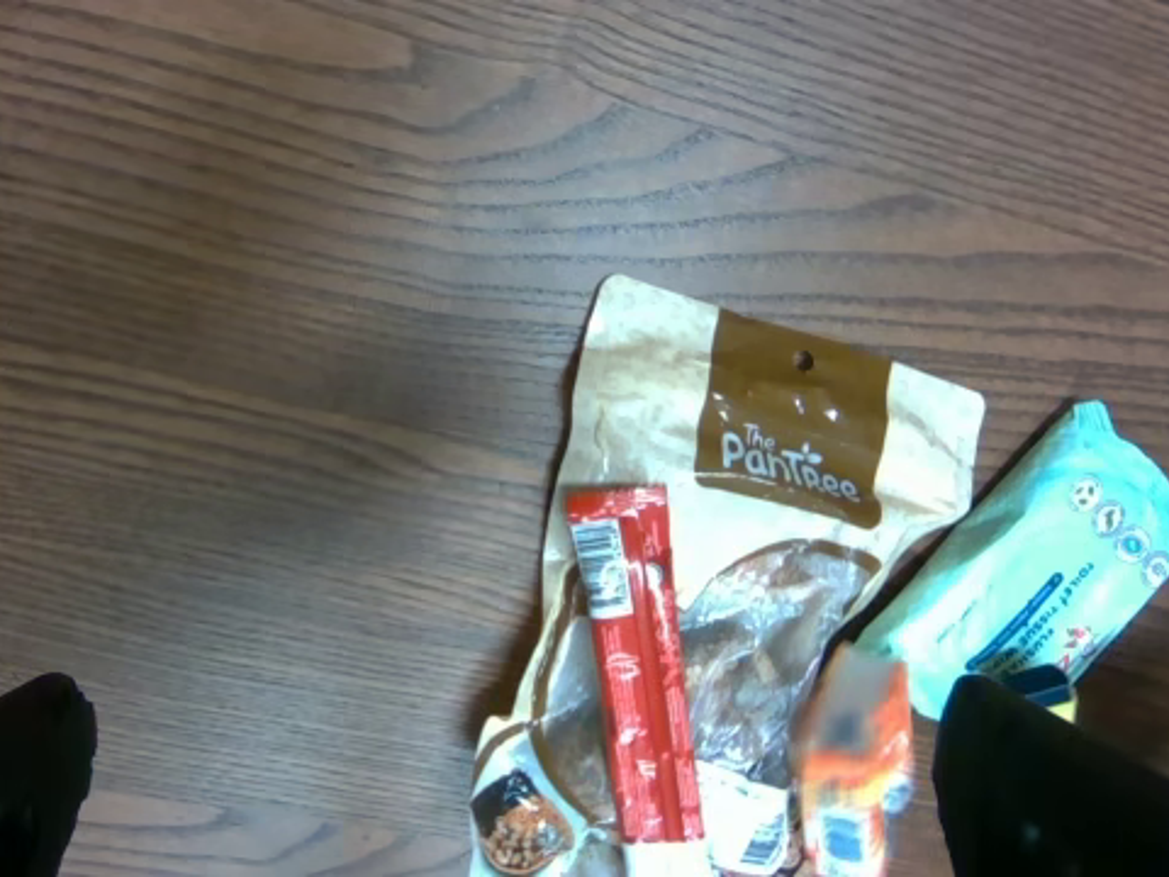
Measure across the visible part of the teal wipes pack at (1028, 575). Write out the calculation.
Actual size ≈ 7.2 cm
Opposite edges: (969, 517), (1101, 646)
Apparent size = sqrt((1101 - 969)^2 + (646 - 517)^2) = 185 px
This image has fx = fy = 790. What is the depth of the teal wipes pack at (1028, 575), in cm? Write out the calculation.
Depth = focal length * actual size / apparent size = 790 * 7.2 / 185 = 30.7 cm
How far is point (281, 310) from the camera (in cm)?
25.9
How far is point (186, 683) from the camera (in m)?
0.286
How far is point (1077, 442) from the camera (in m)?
0.290
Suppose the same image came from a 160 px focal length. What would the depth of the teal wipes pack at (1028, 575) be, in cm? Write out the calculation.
Depth = focal length * actual size / apparent size = 160 * 7.2 / 185 = 6.2 cm
